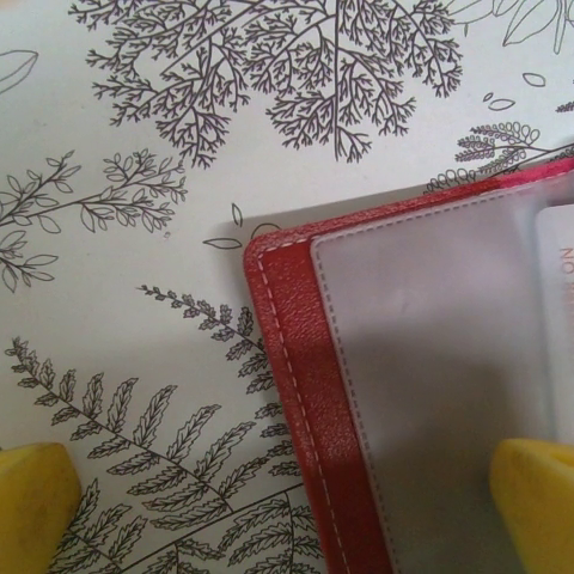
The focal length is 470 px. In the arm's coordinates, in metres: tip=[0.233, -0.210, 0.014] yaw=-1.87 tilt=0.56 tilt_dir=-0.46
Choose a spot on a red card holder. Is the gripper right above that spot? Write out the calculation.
Red card holder: at (352, 495)
Going straight down, the gripper lands at: (295, 458)
Offset right in the picture ~ 0.011 m
Offset up in the picture ~ -0.008 m
Picture right, in the arm's axes = (cos(yaw), sin(yaw)) = (cos(-1.87), sin(-1.87)) = (-0.295, -0.956)
Picture up, in the arm's axes = (-sin(yaw), cos(yaw)) = (0.956, -0.295)
Move = offset right * picture right + offset up * picture up = 0.011 * (-0.295, -0.956) + (-0.008) * (0.956, -0.295) = (-0.011, -0.008) m
Target = tip + move = (0.233, -0.210) + (-0.011, -0.008) = (0.222, -0.218) m
Distance to move = sqrt((-0.011)**2 + (-0.008)**2) = 0.014 m
Lined up (within 0.02 m)? 0.014 < 0.02, so yes
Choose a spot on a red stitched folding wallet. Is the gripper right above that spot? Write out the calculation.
Red stitched folding wallet: at (400, 311)
Going straight down, the gripper lands at: (295, 458)
Offset right in the picture ~ 0.022 m
Offset up in the picture ~ 0.029 m
Picture right, in the arm's axes = (cos(yaw), sin(yaw)) = (cos(-1.87), sin(-1.87)) = (-0.295, -0.956)
Picture up, in the arm's axes = (-sin(yaw), cos(yaw)) = (0.956, -0.295)
Move = offset right * picture right + offset up * picture up = 0.022 * (-0.295, -0.956) + 0.029 * (0.956, -0.295) = (0.021, -0.030) m
Target = tip + move = (0.233, -0.210) + (0.021, -0.030) = (0.254, -0.240) m
Distance to move = sqrt(0.021**2 + (-0.030)**2) = 0.037 m
Lined up (within 0.02 m)? 0.037 >= 0.02, so no
